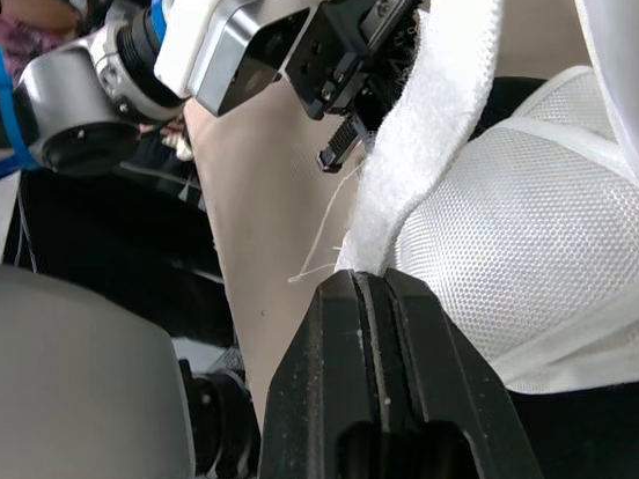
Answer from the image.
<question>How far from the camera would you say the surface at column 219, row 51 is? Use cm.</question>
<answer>Approx. 15.9 centimeters</answer>
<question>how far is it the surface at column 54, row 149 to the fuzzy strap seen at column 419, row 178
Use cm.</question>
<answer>Approx. 26.5 centimeters</answer>
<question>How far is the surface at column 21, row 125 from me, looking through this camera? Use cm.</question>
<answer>Approx. 27.6 centimeters</answer>
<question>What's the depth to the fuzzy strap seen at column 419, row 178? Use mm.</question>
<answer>Approx. 81 millimeters</answer>
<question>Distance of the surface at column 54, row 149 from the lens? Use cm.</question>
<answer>Approx. 27.3 centimeters</answer>
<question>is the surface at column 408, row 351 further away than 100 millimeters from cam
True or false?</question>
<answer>False</answer>
